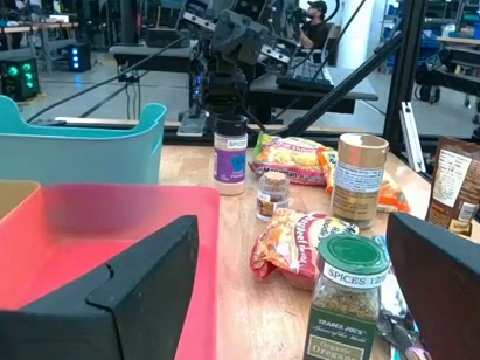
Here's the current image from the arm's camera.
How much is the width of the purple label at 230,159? 0.041 metres.
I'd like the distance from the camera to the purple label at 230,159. 0.531 metres.
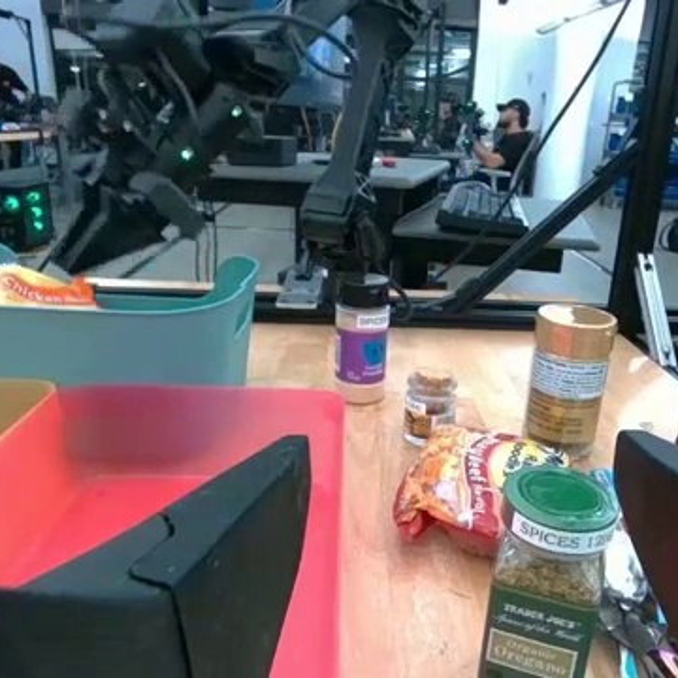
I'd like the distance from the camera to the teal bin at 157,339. 0.390 metres.
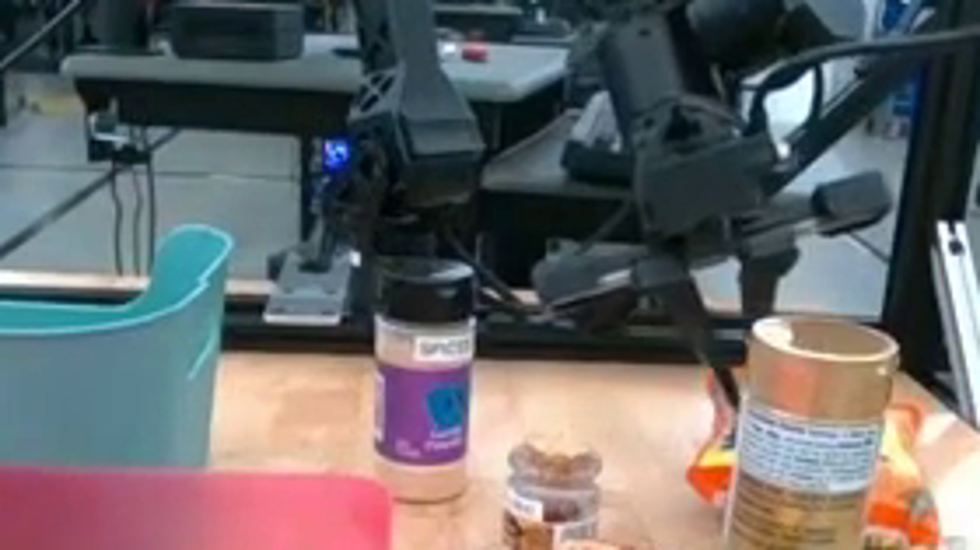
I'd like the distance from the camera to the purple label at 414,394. 0.531 metres.
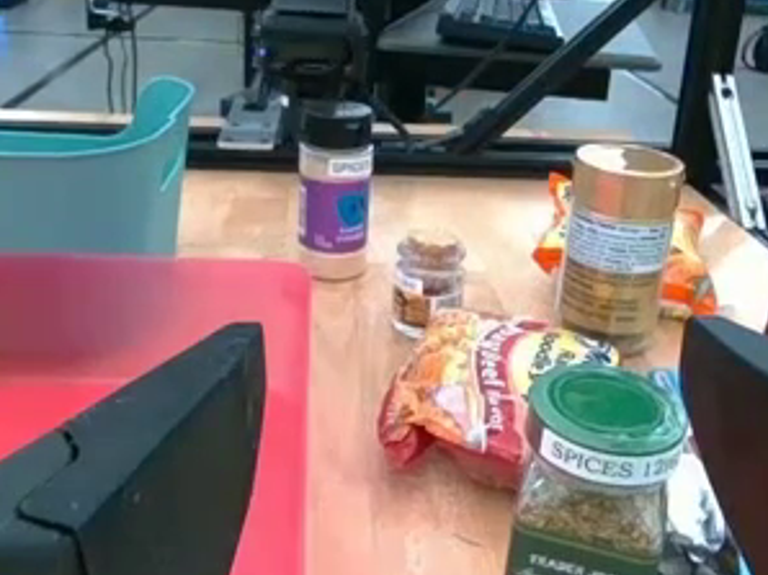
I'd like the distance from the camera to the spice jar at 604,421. 0.221 metres.
